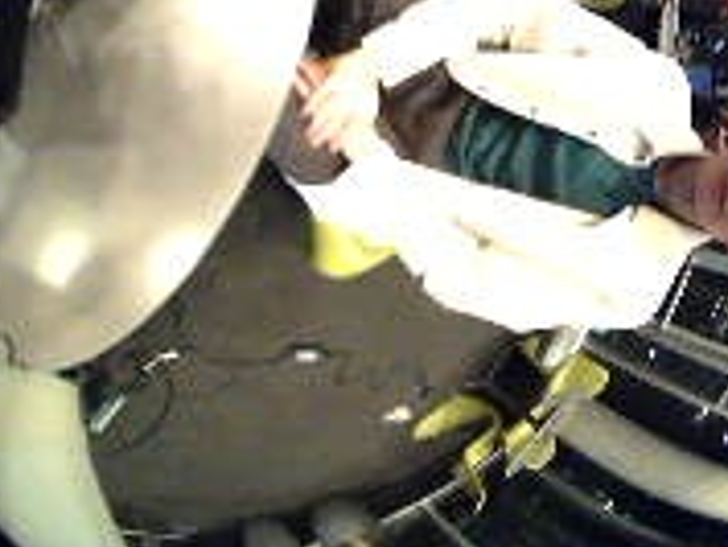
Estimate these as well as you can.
1. Can you see whether the surface at 269,314 or the surface at 294,158 is farther from the camera?
Probably the surface at 269,314.
2. Tell me if the surface at 425,261 is beyond 0.63 m from the camera.
no
3. what is distance of the surface at 528,228 to the camera
0.429 m, roughly.
4. Tell me if the surface at 499,372 is farther away than the surface at 577,129.
yes
5. Measure the straight-line distance from the surface at 528,228 to the surface at 425,261.
About 0.162 m, straight-line.
